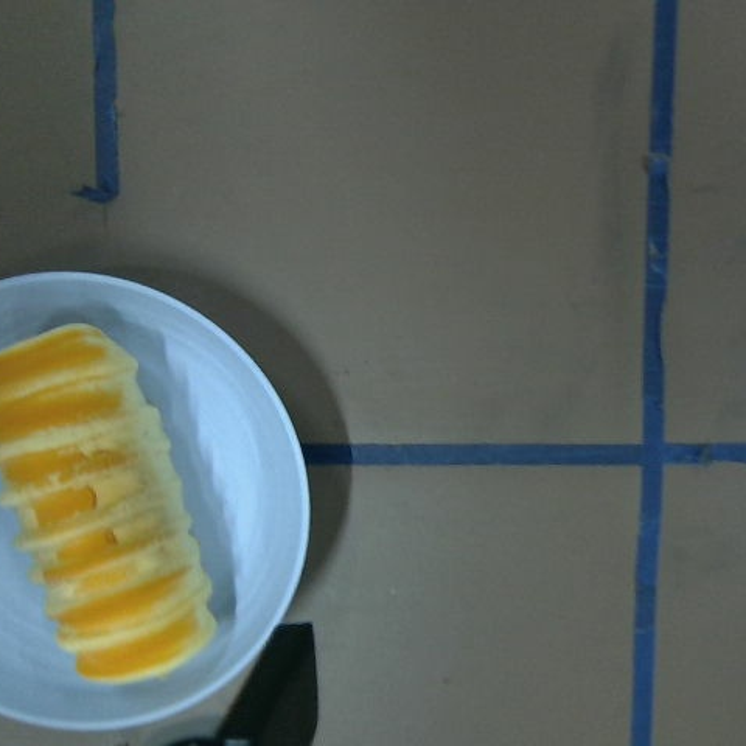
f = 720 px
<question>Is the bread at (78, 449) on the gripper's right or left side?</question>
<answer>Compared with the jaws, the bread at (78, 449) is off to the left.</answer>
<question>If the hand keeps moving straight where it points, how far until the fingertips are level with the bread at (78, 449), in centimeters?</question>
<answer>In the pointing direction, the distance still to close between the jaws and the bread at (78, 449) is 13.2 centimeters.</answer>
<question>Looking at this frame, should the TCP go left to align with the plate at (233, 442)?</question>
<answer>yes</answer>
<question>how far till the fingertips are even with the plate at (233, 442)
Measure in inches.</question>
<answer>Depth-wise, along the approach, the plate at (233, 442) lies in front of the fingers by 6.8 inches.</answer>
